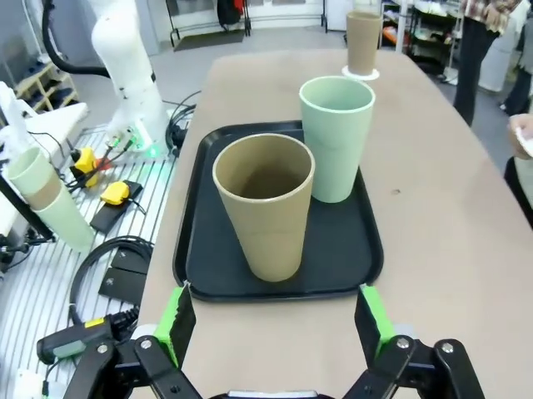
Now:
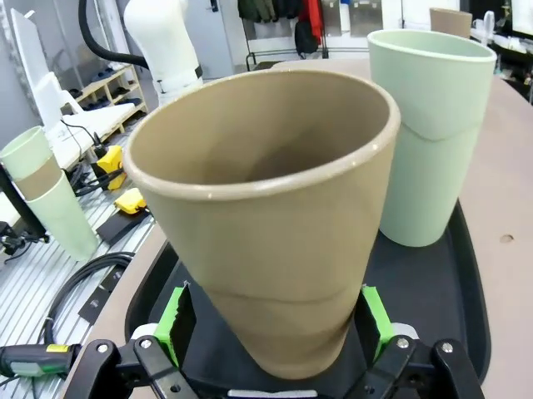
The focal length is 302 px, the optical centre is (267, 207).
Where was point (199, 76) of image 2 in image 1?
[154, 81]
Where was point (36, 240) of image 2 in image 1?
[41, 243]
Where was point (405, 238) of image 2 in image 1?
[327, 197]
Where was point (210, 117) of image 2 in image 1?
[233, 159]
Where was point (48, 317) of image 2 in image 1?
[71, 303]
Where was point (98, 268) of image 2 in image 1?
[102, 254]
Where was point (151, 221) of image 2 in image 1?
[134, 208]
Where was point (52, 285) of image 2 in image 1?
[63, 277]
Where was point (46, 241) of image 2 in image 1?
[53, 241]
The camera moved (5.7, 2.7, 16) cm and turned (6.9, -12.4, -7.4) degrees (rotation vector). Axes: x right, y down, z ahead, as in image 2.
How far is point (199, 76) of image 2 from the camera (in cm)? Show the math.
Match in image 1: (154, 81)
Lens distortion: too large to triangulate
Depth by eye ≈ 61.7 cm
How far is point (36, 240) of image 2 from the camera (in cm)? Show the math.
Match in image 1: (41, 243)
Lens distortion: too large to triangulate
Depth by eye ≈ 46.0 cm
